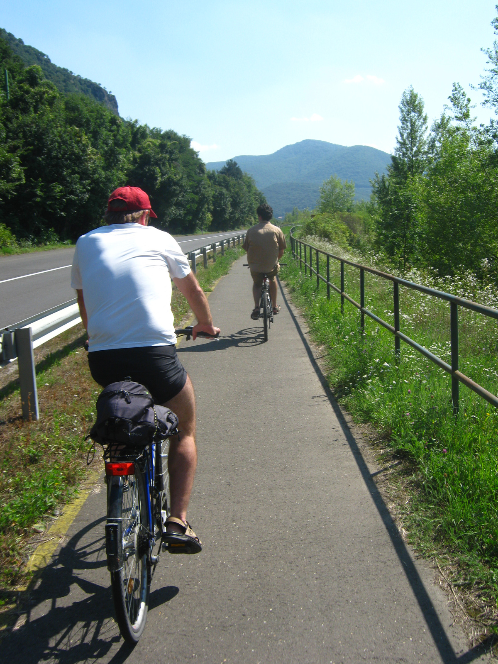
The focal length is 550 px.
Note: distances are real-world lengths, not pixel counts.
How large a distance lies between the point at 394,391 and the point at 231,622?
3.07 meters

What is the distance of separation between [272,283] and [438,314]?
109 inches

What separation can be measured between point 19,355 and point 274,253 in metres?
5.26

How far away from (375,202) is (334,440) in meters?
67.8

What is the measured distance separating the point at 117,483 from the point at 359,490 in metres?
2.02

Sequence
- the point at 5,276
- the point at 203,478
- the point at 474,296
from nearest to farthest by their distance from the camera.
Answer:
the point at 203,478 → the point at 474,296 → the point at 5,276

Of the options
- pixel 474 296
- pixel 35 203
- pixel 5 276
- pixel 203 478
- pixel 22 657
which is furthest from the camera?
pixel 35 203

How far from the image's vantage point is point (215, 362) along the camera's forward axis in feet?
24.8

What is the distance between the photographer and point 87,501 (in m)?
3.74

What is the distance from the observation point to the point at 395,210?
43906 millimetres

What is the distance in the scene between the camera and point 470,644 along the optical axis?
7.63ft

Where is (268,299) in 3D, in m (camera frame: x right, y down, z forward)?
(0.32, -0.52, 8.94)

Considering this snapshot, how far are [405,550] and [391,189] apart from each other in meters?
59.8

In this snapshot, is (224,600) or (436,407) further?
(436,407)

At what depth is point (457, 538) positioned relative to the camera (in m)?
2.98

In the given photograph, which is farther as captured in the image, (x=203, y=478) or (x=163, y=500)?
(x=203, y=478)

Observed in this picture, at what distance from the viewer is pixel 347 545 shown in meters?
3.11

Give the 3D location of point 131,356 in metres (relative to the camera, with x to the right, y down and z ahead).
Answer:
(-0.55, 0.12, 2.56)

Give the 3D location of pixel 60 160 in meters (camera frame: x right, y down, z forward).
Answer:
(-11.68, -10.63, 34.12)

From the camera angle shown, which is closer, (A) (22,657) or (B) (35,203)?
(A) (22,657)

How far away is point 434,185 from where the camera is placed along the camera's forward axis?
104ft

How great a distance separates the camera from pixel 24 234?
1252 inches

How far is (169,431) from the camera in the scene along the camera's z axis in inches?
101
